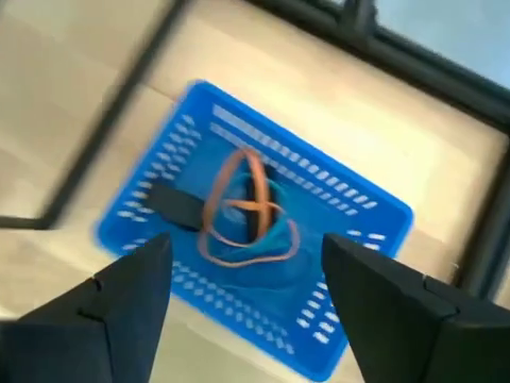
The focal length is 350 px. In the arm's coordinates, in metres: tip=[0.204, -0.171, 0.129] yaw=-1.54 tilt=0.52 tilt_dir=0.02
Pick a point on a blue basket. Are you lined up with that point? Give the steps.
Blue basket: pixel (253, 266)
Going straight down, the gripper lands at: (234, 247)
Offset right in the picture ≈ 0.014 m
Offset up in the picture ≈ -0.013 m
Picture right, in the arm's axes = (cos(yaw), sin(yaw)) = (cos(-1.54), sin(-1.54)) = (0.031, -1.000)
Picture up, in the arm's axes = (-sin(yaw), cos(yaw)) = (1.000, 0.031)
Move = offset right × picture right + offset up × picture up = 0.014 × (0.031, -1.000) + (-0.013) × (1.000, 0.031) = (-0.013, -0.014) m
Target = tip + move = (0.204, -0.171) + (-0.013, -0.014) = (0.191, -0.185) m
Distance to move = √((-0.013)² + (-0.014)²) = 0.019 m
Lined up (within 0.02 m)? 0.019 < 0.02, so yes
